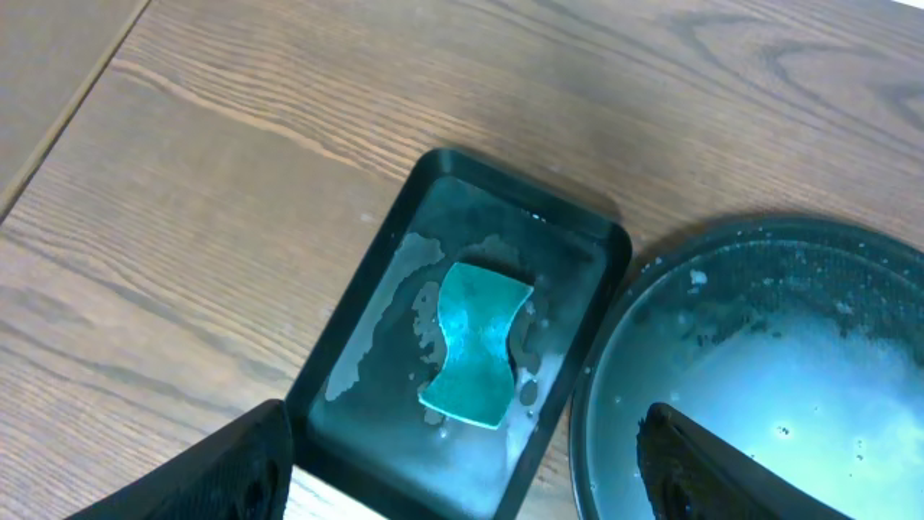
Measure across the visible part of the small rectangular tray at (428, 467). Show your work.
Real size ≈ 19.9 cm
Edges: (343, 295), (567, 400)
Apparent size = sqrt((567 - 343)^2 + (400 - 295)^2) = 247 px
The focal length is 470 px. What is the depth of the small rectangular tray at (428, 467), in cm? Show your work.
Depth = focal length * real size / apparent size = 470 * 19.9 / 247 = 37.9 cm
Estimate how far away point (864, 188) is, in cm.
40.2
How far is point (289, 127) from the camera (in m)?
0.444
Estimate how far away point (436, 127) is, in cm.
43.7
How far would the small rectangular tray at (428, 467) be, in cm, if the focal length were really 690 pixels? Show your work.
Depth = focal length * real size / apparent size = 690 * 19.9 / 247 = 55.6 cm
